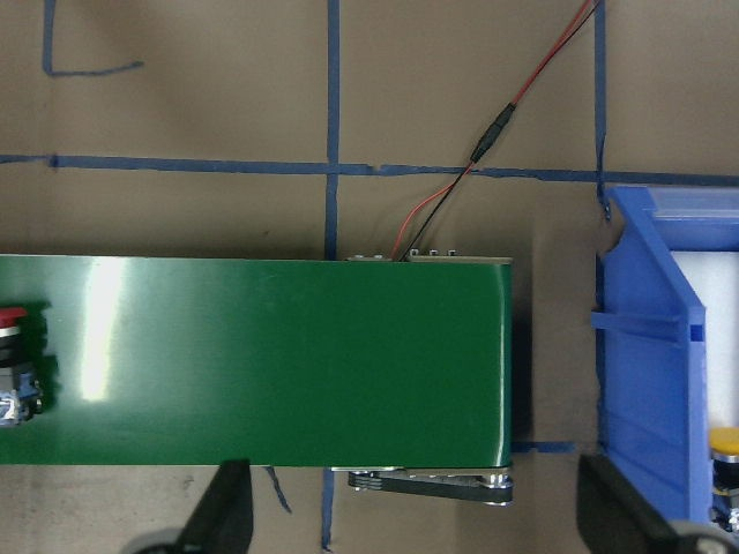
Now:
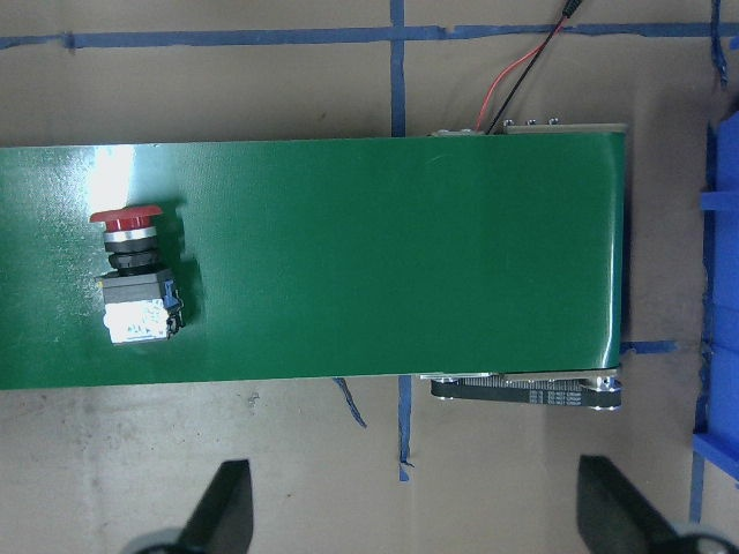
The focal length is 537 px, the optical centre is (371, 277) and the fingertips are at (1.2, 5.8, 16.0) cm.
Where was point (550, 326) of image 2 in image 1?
[448, 427]
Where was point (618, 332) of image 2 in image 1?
[509, 435]
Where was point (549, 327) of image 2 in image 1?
[447, 428]
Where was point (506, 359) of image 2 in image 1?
[407, 455]
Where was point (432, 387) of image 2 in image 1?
[349, 478]
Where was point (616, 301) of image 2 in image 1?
[506, 407]
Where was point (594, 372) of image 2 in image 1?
[487, 470]
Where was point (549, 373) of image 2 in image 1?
[447, 469]
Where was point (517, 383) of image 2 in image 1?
[421, 477]
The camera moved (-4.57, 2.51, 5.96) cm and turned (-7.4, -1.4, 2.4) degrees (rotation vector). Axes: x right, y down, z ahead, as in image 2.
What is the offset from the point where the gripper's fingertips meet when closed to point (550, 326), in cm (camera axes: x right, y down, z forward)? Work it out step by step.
In image 1: (448, 427)
Lens distortion: small
With the camera's turn undone = (448, 427) rotated by (7.4, 1.4, -2.4) degrees = (464, 351)
Disparity in x = 464 - 550 = -86 px
Pixels from centre = 464 - 371 = 93 px
Depth = (focal length × move right - pixels from centre × move ahead) / disparity = (537 × (-4.57) - 93 × 5.96) / (-86) = (-2454.09 - 554.28) / (-86) = -3008.37 / (-86) = 35.0 cm
Right of the camera = (x - centre x) × depth / focal length = (550 - 371) × 35.0 / 537 = 11.7 cm
Down from the camera = (y - centre y) × depth / focal length = (326 - 277) × 35.0 / 537 = 3.2 cm
Offset = (right, down, depth) - fingertips = (11.7, 3.2, 35.0) - (1.2, 5.8, 16.0) = (10.5, -2.6, 19.0) cm
Between the fingers? no
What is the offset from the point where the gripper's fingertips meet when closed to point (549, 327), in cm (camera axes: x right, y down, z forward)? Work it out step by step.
In image 1: (447, 428)
Lens distortion: small
With the camera's turn undone = (447, 428) rotated by (7.4, 1.4, -2.4) degrees = (463, 352)
Disparity in x = 463 - 549 = -86 px
Pixels from centre = 463 - 371 = 92 px
Depth = (focal length × move right - pixels from centre × move ahead) / disparity = (537 × (-4.57) - 92 × 5.96) / (-86) = (-2454.09 - 548.32) / (-86) = -3002.41 / (-86) = 34.9 cm
Right of the camera = (x - centre x) × depth / focal length = (549 - 371) × 34.9 / 537 = 11.6 cm
Down from the camera = (y - centre y) × depth / focal length = (327 - 277) × 34.9 / 537 = 3.2 cm
Offset = (right, down, depth) - fingertips = (11.6, 3.2, 34.9) - (1.2, 5.8, 16.0) = (10.4, -2.6, 18.9) cm
Between the fingers? no
